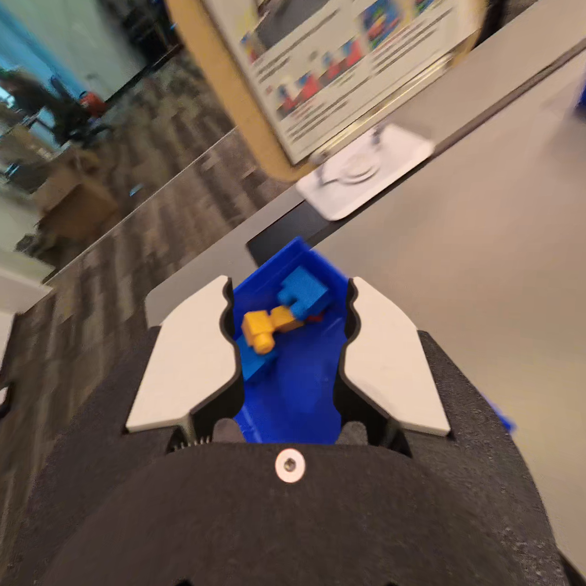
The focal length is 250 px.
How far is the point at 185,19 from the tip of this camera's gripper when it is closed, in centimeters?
30.5

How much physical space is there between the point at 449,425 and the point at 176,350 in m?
0.080

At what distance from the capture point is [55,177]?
2.524 meters

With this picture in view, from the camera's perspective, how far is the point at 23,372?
2.020 m

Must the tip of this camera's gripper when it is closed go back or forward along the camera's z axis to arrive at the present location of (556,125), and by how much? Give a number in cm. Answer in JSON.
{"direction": "forward", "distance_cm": 22.7}

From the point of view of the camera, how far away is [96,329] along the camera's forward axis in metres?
1.872

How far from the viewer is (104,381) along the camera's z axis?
7.0cm

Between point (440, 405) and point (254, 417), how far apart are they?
1.013 ft

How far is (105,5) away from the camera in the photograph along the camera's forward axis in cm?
431.1

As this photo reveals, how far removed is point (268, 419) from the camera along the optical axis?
34.3cm

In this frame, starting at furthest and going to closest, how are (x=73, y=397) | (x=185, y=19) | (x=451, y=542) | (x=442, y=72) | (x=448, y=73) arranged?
(x=73, y=397) → (x=448, y=73) → (x=442, y=72) → (x=185, y=19) → (x=451, y=542)

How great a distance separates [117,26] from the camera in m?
4.553

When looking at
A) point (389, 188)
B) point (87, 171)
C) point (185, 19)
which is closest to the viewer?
point (185, 19)

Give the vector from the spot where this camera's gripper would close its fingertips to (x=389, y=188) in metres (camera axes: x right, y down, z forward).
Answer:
(0.175, -0.180, 0.297)

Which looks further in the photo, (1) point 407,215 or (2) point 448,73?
(2) point 448,73

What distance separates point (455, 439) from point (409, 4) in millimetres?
446

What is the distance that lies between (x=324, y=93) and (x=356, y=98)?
0.142ft

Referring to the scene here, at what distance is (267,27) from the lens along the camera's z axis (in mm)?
265

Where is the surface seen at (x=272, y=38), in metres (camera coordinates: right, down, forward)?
(-0.022, -0.280, 0.270)

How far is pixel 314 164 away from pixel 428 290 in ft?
0.771

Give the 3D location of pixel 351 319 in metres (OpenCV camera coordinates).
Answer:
(0.024, 0.011, 0.102)

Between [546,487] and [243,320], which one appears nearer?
[546,487]

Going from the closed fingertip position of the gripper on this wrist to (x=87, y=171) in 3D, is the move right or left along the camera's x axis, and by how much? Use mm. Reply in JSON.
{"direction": "left", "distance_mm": 2975}

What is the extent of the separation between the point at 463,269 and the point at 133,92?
6812 mm

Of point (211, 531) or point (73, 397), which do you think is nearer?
point (211, 531)

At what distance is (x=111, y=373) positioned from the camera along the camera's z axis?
0.236 feet

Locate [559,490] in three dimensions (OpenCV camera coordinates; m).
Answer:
(0.239, 0.177, 0.220)
